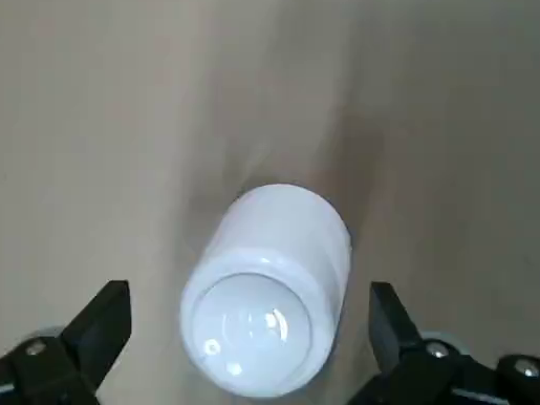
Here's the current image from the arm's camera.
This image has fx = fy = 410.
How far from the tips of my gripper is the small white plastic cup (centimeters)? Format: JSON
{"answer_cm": 1.8}

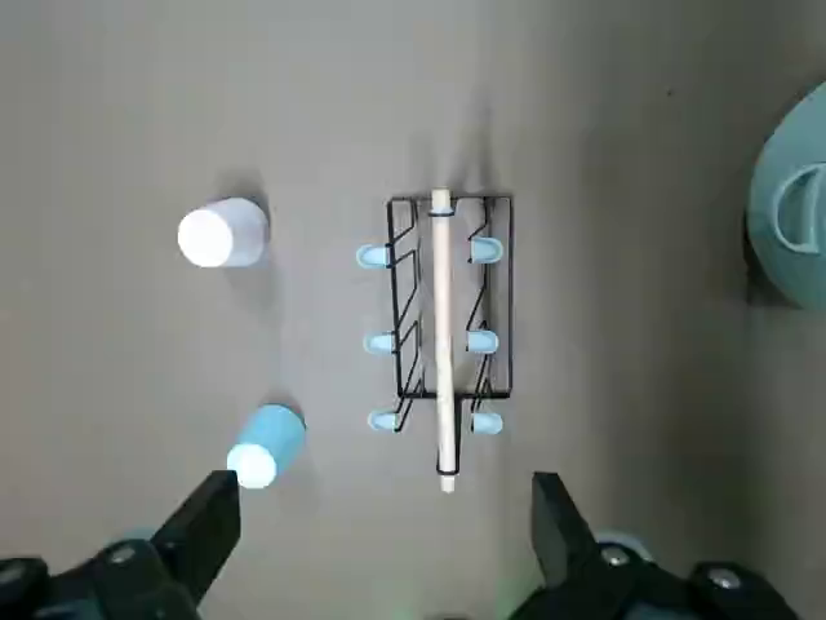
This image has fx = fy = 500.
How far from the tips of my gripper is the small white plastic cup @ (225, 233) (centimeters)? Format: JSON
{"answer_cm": 39.7}

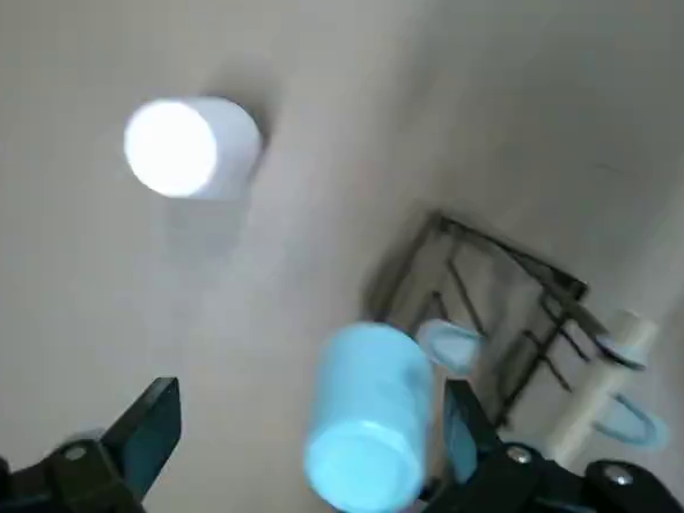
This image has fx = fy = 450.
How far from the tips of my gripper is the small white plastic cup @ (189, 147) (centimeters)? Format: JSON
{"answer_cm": 17.4}

